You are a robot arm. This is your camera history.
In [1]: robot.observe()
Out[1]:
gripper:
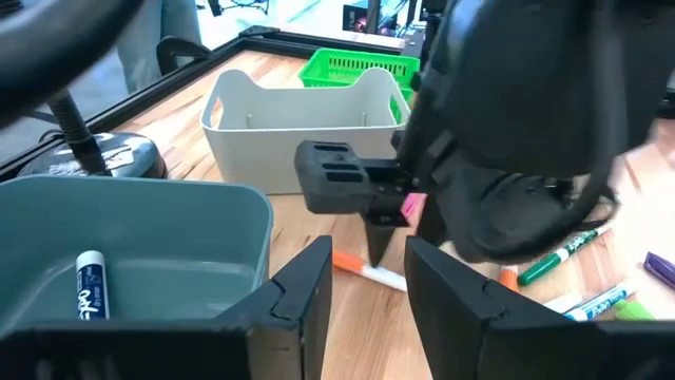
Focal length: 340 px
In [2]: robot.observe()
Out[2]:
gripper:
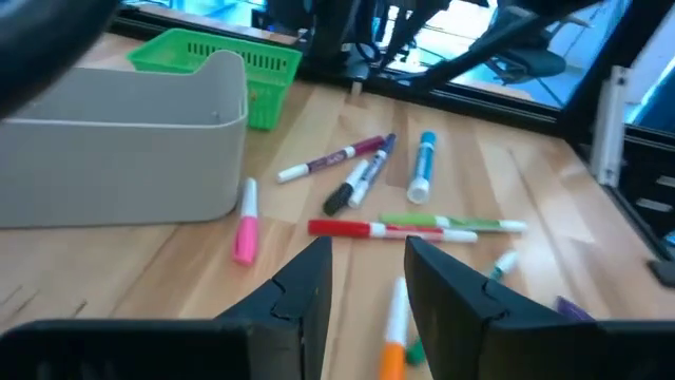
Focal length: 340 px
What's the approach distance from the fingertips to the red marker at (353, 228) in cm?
13.5 cm.
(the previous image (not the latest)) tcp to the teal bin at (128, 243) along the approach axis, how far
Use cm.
14.6 cm.
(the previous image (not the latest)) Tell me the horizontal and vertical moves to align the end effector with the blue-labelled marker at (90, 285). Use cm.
Left by 18.9 cm; down by 8.9 cm.
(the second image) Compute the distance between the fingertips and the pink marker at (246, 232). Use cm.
14.2 cm.
